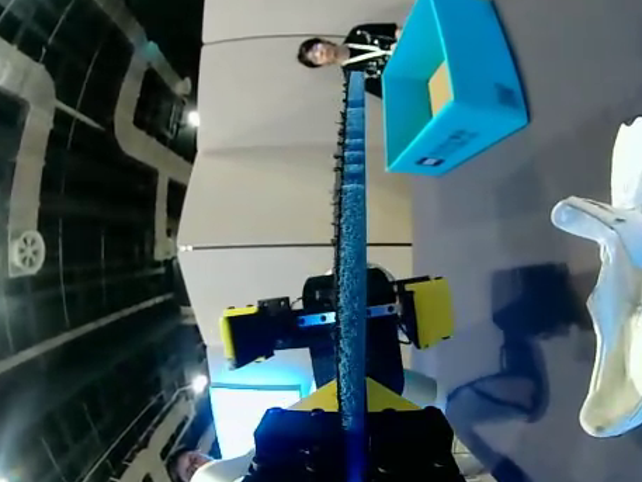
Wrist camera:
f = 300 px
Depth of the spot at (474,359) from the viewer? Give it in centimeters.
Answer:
roughly 51.6 centimeters
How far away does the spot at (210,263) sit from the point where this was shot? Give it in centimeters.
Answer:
roughly 167.2 centimeters
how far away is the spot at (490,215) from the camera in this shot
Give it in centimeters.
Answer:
roughly 48.4 centimeters
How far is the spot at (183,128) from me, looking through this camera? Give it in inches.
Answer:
roughly 197.1 inches
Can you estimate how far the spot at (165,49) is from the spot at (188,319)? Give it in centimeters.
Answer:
roughly 501.6 centimeters
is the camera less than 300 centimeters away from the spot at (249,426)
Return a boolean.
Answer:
true
